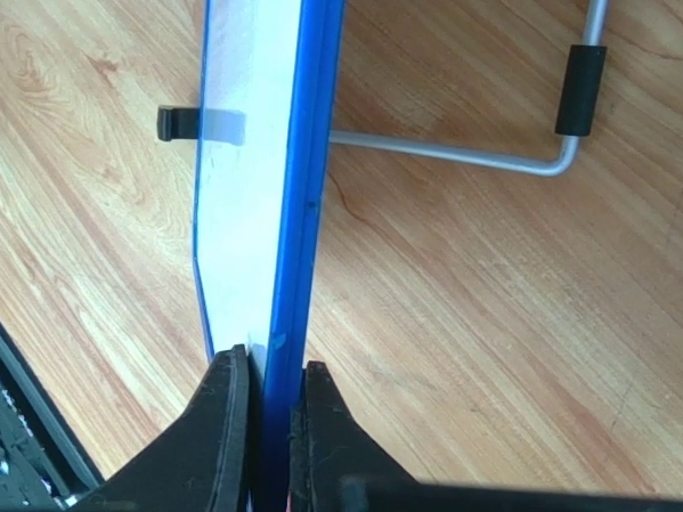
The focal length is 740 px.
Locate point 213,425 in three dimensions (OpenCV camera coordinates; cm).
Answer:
(-1.8, 2.4, 10.1)

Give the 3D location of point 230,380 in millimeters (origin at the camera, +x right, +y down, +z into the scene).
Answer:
(-19, 21, 122)

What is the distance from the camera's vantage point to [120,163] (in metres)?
0.372

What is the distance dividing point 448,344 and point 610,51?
0.114 m

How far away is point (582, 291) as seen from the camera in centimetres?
25.0

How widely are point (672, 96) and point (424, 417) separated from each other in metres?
0.143

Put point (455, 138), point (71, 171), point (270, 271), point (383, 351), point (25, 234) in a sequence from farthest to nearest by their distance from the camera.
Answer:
point (25, 234)
point (71, 171)
point (383, 351)
point (455, 138)
point (270, 271)

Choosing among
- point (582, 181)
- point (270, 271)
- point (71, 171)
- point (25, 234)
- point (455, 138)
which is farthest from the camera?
point (25, 234)

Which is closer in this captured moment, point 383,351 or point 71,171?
point 383,351

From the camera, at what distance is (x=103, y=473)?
430 mm

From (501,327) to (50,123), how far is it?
276mm

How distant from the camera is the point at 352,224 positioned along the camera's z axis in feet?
0.973

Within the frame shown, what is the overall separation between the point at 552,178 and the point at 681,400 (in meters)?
0.080

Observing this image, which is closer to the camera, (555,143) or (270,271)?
(270,271)

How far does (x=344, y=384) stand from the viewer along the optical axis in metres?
0.312

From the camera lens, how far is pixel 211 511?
0.072 meters

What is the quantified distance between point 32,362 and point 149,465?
409 mm

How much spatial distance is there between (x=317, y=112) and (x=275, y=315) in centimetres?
3.1

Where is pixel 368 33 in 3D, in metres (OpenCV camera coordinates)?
(0.009, -0.082, 0.278)

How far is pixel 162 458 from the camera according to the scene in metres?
0.089

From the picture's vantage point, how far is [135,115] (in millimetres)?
360

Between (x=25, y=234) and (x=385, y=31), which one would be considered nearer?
(x=385, y=31)

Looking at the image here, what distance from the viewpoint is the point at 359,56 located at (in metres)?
0.281
